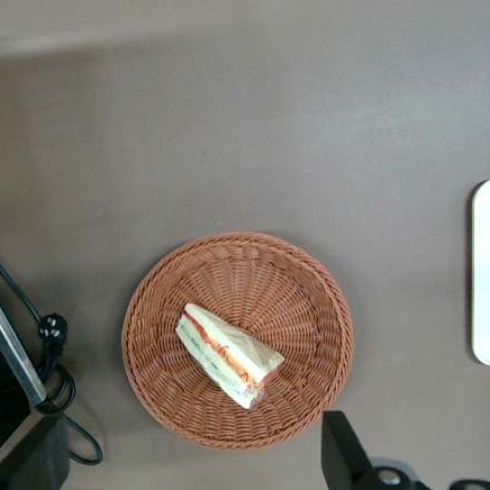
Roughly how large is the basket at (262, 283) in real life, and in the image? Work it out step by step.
Physical size ≈ 29.0 cm
Edges: (123, 341), (352, 341)
Size in the image = 352 − 123 = 229 px
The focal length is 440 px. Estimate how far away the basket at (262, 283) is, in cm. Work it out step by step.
Depth = focal length × physical size ÷ size in the image = 440 × 29.0 ÷ 229 = 55.7 cm
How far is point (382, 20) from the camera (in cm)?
53.2
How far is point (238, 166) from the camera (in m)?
0.560
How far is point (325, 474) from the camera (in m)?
0.142
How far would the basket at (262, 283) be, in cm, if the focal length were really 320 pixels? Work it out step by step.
Depth = focal length × physical size ÷ size in the image = 320 × 29.0 ÷ 229 = 40.5 cm
